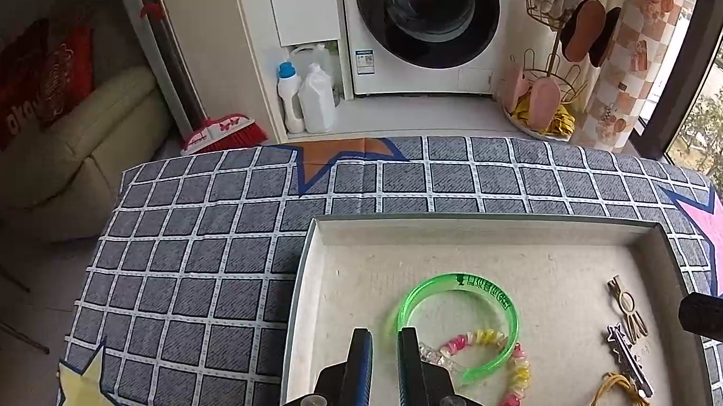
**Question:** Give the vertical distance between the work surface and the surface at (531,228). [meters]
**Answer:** 0.022

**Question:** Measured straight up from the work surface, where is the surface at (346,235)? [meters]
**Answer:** 0.016

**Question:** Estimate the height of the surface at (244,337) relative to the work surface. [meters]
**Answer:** 0.000

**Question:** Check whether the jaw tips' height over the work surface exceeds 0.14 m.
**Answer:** no

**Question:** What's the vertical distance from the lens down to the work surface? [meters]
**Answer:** 0.216

